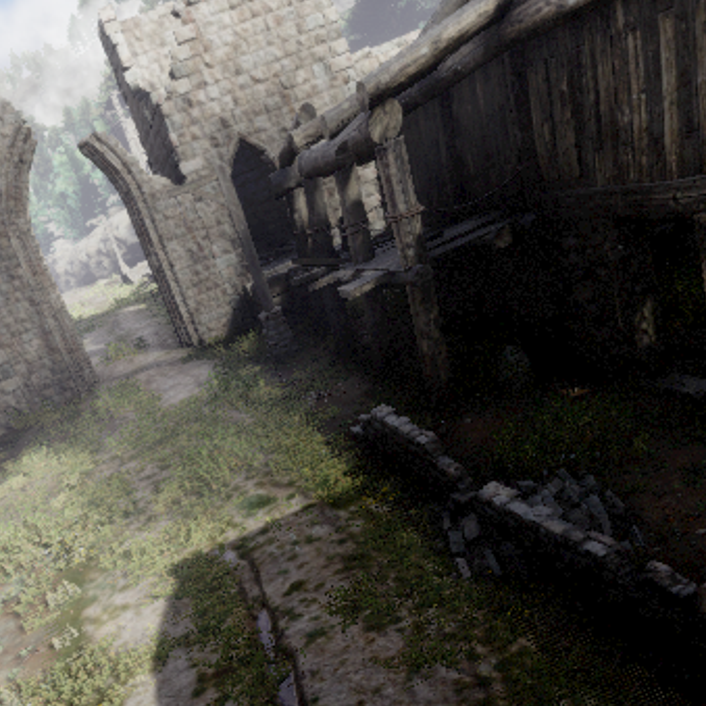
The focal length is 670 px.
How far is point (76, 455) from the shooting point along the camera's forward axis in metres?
14.6

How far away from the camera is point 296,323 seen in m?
19.8

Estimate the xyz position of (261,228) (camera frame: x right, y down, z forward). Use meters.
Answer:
(-3.80, -4.76, 27.20)

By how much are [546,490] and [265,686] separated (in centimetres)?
383

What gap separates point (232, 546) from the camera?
344 inches

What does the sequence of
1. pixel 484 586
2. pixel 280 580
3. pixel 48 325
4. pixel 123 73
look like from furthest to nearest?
pixel 123 73, pixel 48 325, pixel 280 580, pixel 484 586

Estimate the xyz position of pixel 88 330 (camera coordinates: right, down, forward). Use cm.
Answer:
(-1254, -109, 3041)

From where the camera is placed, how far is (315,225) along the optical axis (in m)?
15.0

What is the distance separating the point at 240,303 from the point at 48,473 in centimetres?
910

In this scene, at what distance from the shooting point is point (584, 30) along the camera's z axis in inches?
382

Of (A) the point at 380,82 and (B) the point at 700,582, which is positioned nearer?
(B) the point at 700,582

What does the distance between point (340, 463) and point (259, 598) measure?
336 cm

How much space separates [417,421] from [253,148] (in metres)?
13.3

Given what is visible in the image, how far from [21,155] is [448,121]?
1257 cm

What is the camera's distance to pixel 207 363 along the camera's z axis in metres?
18.7

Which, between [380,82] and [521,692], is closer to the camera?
[521,692]

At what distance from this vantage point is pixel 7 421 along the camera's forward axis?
1865cm

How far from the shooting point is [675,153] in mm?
8821

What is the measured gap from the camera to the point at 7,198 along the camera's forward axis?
61.3 ft

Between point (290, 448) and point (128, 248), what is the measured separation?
47.3 meters

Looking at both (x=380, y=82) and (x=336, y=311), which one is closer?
(x=380, y=82)

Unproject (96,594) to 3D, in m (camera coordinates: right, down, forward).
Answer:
(-3.56, 3.35, 8.44)

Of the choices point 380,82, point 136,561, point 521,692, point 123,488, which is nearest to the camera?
point 521,692
